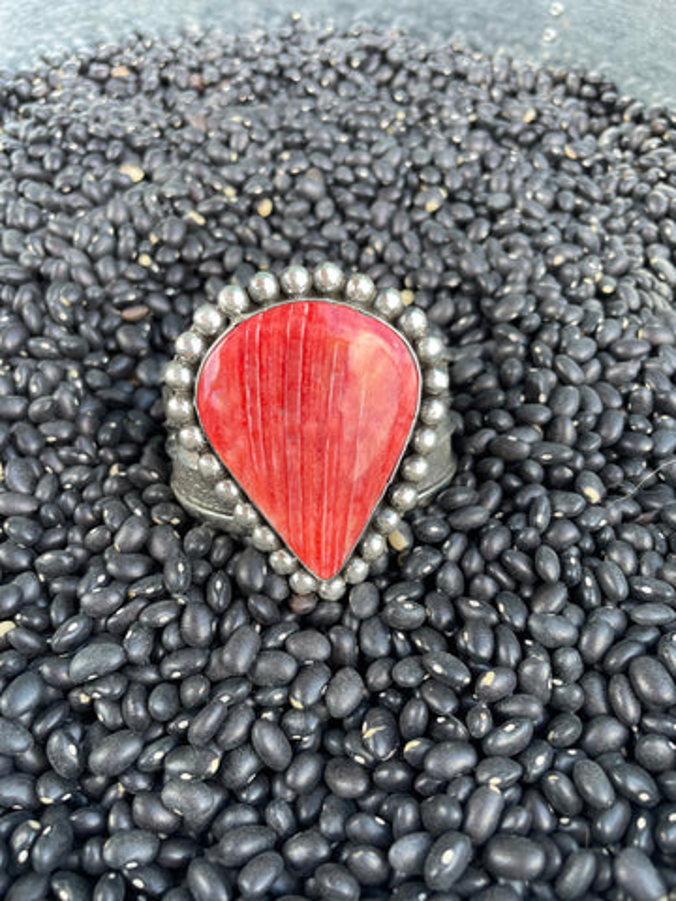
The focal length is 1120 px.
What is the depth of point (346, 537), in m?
0.217
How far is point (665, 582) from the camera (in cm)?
22.2
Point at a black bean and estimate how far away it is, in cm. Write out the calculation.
Pixel: (513, 858)
Opposite edges: (485, 853), (545, 862)
Size in the image = √((545 − 485)² + (862 − 853)²) = 61 px
Real size ≈ 1.0 cm
Depth = focal length × real size / size in the image = 1120 × 1.0 / 61 = 18.4 cm
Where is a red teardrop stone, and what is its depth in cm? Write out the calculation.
Pixel: (310, 419)
Opposite edges: (299, 301), (327, 577)
Size in the image = √((327 − 299)² + (577 − 301)²) = 277 px
Real size ≈ 5.2 cm
Depth = focal length × real size / size in the image = 1120 × 5.2 / 277 = 21.0 cm
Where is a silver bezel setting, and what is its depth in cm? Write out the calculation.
Pixel: (213, 473)
Opposite edges: (291, 267), (325, 597)
Size in the image = √((325 − 291)² + (597 − 267)²) = 332 px
Real size ≈ 6.4 cm
Depth = focal length × real size / size in the image = 1120 × 6.4 / 332 = 21.6 cm
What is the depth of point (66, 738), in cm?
20.3
